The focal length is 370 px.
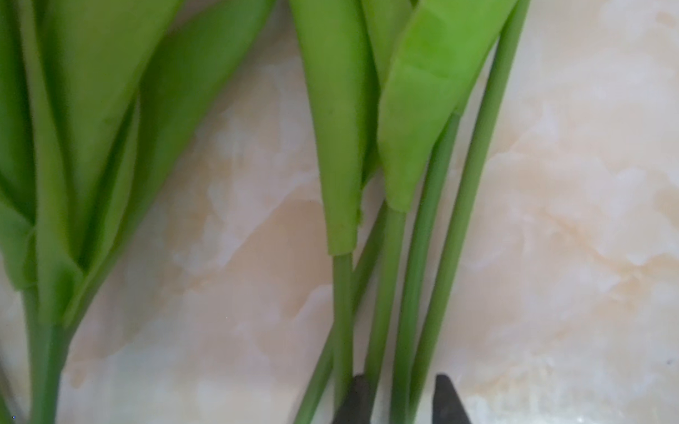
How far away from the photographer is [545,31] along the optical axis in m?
0.09

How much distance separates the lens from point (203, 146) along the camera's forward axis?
11.4 centimetres

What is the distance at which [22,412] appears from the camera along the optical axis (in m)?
0.14

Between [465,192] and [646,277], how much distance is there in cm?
5.6

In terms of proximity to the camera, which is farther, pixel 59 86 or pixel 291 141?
pixel 291 141

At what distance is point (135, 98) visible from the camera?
0.293ft

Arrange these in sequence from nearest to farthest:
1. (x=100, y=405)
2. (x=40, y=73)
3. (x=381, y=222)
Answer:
(x=40, y=73), (x=381, y=222), (x=100, y=405)

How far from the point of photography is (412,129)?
0.08 meters

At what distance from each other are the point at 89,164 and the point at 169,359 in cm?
6.2

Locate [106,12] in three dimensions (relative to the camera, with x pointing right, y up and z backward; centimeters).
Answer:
(-4.4, 3.6, -7.8)

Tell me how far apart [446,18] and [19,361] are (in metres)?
0.16

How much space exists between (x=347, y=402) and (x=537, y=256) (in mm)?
60

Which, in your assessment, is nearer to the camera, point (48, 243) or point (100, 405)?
point (48, 243)

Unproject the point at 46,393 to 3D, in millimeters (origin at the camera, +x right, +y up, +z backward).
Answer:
(-72, -42, -111)

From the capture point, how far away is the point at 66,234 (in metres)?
0.09

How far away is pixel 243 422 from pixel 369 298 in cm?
5.3

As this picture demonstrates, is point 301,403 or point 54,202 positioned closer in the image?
point 54,202

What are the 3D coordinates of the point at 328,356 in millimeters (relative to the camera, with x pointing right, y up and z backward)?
(-2, -38, -112)

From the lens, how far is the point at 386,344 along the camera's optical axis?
109 mm

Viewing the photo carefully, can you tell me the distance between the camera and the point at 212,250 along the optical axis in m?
0.12

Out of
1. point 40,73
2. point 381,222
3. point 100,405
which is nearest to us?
point 40,73

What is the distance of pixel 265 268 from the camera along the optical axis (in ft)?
0.38
